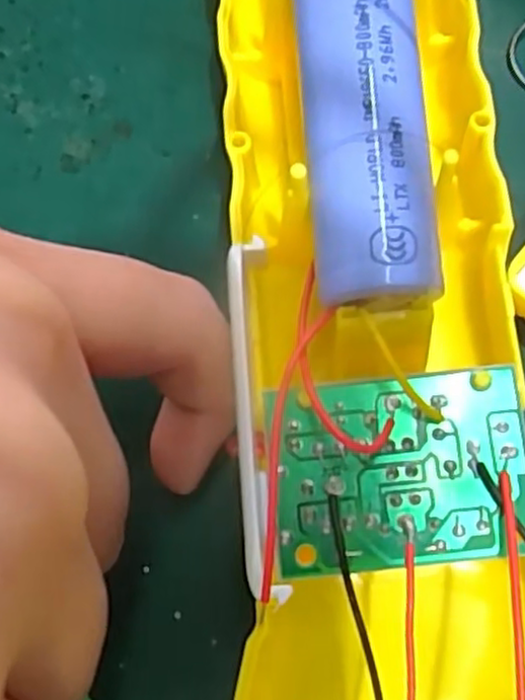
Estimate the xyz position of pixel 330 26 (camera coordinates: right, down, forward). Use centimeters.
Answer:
(1.0, -4.4, 10.3)

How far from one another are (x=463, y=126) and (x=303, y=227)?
31mm

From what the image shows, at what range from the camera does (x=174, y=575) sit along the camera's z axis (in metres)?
0.12

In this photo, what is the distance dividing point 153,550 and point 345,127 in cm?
7.3

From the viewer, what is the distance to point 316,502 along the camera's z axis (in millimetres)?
94

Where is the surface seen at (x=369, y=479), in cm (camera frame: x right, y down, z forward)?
(1.4, 1.8, 9.5)

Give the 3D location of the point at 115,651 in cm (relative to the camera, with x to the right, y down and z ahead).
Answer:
(-2.4, 5.0, 11.7)

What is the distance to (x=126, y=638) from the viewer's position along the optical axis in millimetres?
118

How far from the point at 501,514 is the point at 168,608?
59mm

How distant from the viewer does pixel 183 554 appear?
12.1 cm

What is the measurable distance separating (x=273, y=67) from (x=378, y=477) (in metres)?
0.08

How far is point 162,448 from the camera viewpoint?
11.1cm

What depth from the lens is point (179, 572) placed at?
12.0 cm

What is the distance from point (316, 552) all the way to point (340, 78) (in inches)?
2.51

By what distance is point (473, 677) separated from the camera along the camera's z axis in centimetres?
10.8

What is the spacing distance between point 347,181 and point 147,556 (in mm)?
69

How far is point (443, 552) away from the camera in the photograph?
0.297ft

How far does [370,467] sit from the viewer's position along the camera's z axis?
9.5cm
